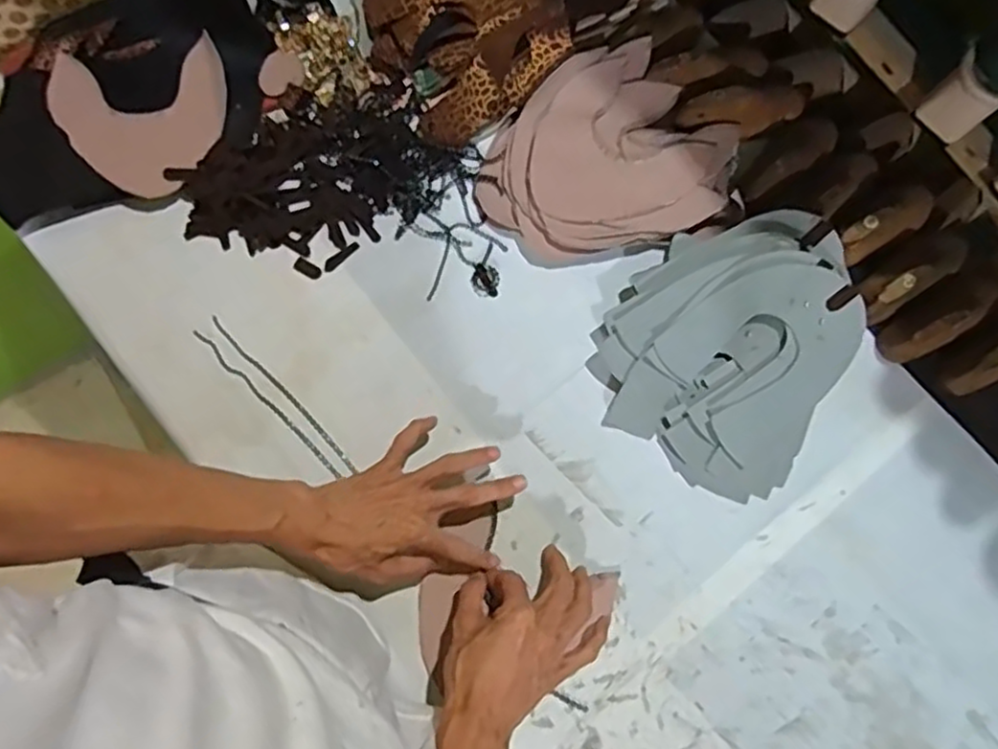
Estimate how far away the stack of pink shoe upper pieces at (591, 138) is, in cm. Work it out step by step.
Endpoints: (519, 246), (680, 88)
Real span ≈ 22.3 cm
Span in pixels = sqrt((680 - 519)^2 + (246 - 88)^2) = 226 px
Focal length ≈ 700 px
Depth = focal length * real span / span in pixels = 700 * 22.3 / 226 = 69.1 cm
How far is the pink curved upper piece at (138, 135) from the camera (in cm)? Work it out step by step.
Endpoints: (47, 107), (226, 107)
Real span ≈ 17.4 cm
Span in pixels = 226 - 47 = 179 px
Depth = focal length * real span / span in pixels = 700 * 17.4 / 179 = 68.0 cm
